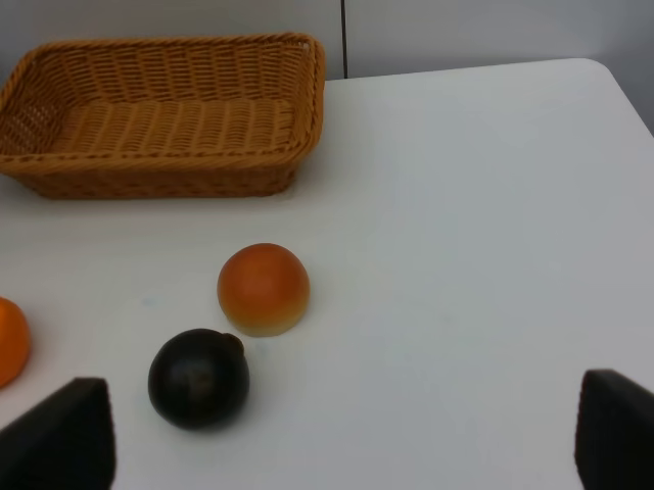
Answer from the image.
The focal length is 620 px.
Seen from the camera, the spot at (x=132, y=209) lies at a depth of 21.4 in.
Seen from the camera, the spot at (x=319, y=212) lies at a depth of 21.0 in.
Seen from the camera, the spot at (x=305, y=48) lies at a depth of 24.7 in.
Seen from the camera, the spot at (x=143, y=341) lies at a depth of 17.8 in.
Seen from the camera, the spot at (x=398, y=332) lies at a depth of 17.7 in.
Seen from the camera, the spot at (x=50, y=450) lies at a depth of 3.5 in.
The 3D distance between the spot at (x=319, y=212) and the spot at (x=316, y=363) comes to 5.9 in.
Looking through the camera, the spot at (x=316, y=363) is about 17.1 in away.
